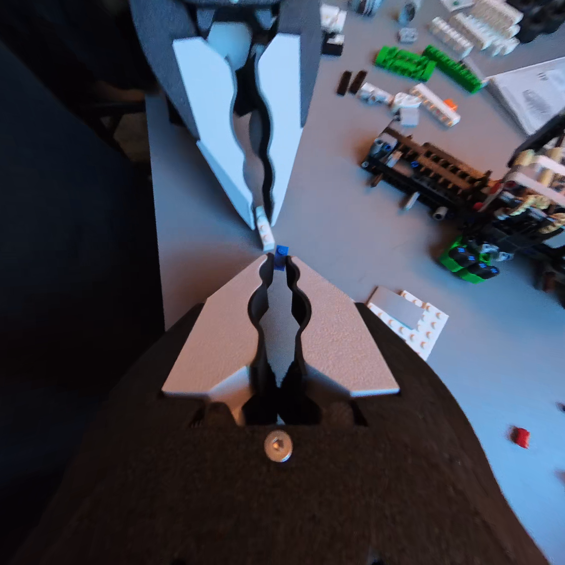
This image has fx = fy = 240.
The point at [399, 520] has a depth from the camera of 4.0cm.
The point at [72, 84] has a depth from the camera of 24.3cm.
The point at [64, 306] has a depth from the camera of 14.9cm.
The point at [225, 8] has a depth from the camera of 11.3cm.
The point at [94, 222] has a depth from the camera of 17.8cm.
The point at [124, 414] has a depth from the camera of 5.9cm.
